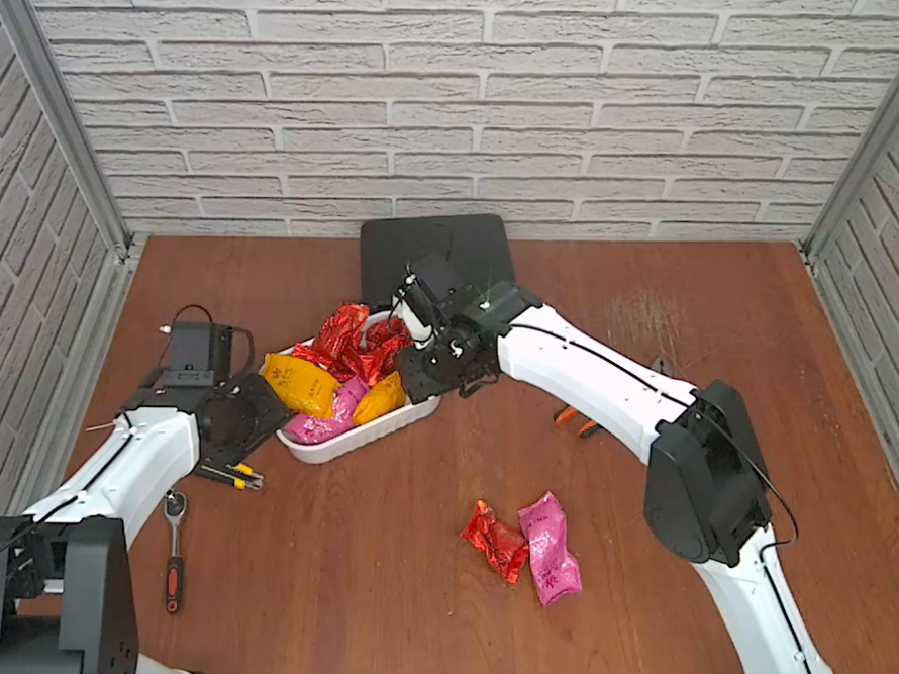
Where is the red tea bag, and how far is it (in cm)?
(500, 543), 87.1 cm
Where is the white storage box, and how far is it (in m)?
(311, 451), 0.941 m
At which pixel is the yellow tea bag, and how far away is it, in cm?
(386, 396), 97.2 cm
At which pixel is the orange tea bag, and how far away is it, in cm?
(311, 392), 95.3 cm
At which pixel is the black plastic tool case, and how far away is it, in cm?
(478, 247), 120.6 cm
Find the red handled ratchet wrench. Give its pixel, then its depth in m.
(175, 504), 0.919 m
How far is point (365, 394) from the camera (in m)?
0.986
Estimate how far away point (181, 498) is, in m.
0.923
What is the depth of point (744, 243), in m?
1.243
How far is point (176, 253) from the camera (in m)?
1.220
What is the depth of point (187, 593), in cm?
87.5
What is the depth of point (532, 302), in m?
0.702
